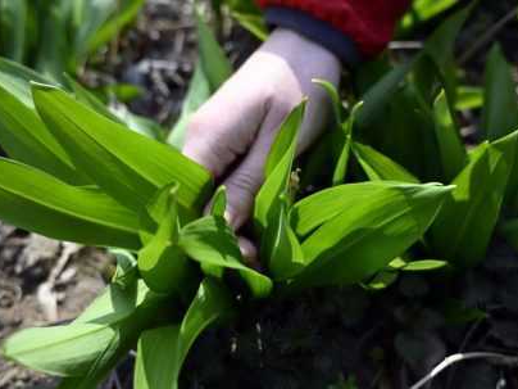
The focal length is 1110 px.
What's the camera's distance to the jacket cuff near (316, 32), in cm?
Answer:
Somewhere near 97.2 centimeters.
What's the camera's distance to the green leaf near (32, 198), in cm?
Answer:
Somewhere near 83.3 centimeters.
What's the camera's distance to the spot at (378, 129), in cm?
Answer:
Somewhere near 97.3 centimeters.
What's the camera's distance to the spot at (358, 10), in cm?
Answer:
Somewhere near 97.5 centimeters.
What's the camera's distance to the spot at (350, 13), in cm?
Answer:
Somewhere near 96.6 centimeters.
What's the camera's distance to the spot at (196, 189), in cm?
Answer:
Somewhere near 87.8 centimeters.
